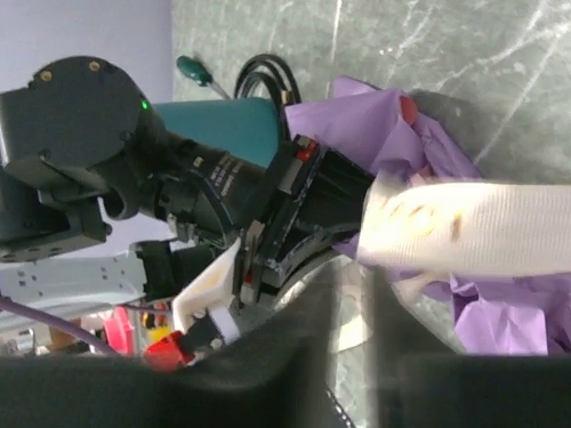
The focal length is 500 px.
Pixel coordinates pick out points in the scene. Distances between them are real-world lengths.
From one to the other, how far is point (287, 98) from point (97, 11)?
475mm

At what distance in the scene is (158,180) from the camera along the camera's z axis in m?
0.308

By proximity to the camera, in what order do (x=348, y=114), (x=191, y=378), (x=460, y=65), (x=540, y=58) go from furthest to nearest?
1. (x=348, y=114)
2. (x=460, y=65)
3. (x=540, y=58)
4. (x=191, y=378)

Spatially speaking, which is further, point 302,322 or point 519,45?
point 519,45

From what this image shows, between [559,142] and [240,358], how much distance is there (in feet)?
0.784

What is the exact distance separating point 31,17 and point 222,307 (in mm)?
713

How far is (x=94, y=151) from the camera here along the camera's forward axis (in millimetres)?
258

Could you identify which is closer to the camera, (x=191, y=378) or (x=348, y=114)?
(x=191, y=378)

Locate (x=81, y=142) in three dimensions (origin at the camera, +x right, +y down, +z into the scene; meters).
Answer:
(-0.097, -0.035, 0.258)

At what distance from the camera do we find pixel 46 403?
0.034m

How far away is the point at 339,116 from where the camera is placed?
1.117 ft

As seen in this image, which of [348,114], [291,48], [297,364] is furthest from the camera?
[291,48]

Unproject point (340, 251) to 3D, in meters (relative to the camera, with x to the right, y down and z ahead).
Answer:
(0.038, 0.025, 0.329)

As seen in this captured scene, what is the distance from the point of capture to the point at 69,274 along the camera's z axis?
2.009 ft

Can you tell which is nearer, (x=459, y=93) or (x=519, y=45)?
(x=519, y=45)

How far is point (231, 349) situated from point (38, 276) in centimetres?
55.5

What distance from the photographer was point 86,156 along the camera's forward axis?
0.846ft

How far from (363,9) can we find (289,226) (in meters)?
0.205

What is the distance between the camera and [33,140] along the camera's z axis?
0.257m

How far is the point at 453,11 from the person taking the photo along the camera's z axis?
304 millimetres

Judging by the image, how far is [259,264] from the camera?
28.6cm

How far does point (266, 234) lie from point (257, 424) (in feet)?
0.777

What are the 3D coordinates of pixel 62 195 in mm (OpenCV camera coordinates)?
(-121, -10, 297)
